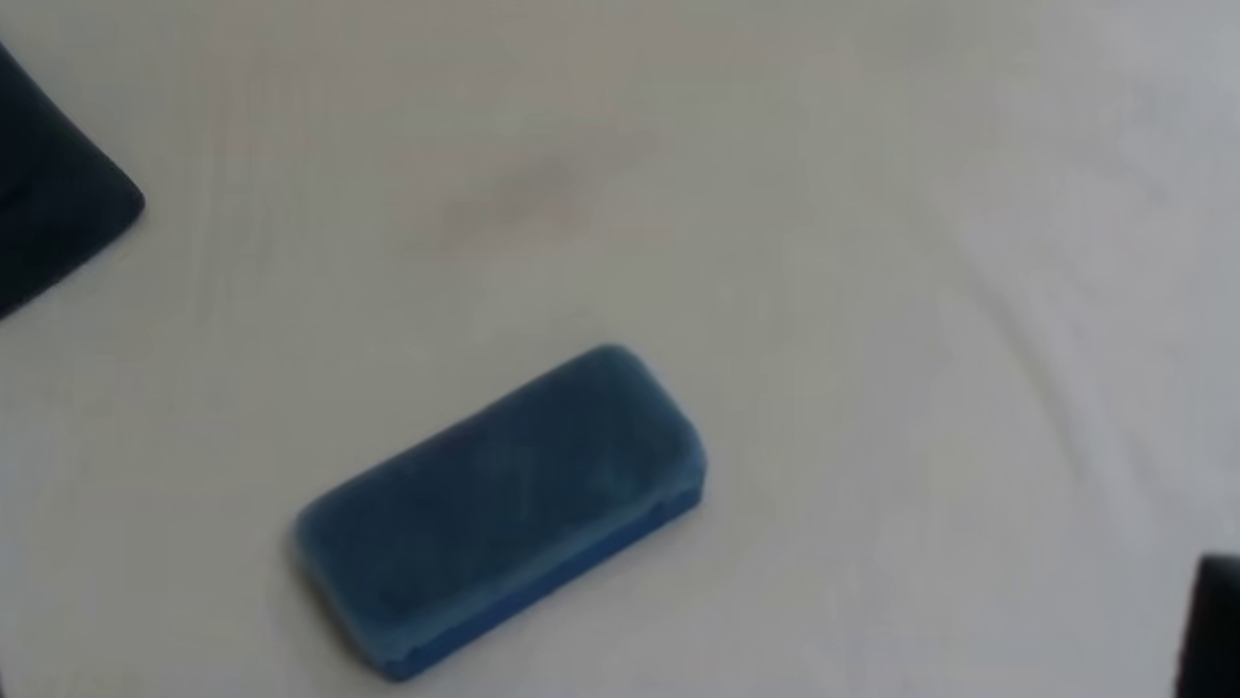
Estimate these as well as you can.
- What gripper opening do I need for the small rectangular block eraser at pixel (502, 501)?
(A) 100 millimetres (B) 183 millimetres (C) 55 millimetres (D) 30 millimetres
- C
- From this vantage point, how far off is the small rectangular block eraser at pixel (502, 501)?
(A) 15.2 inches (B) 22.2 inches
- A
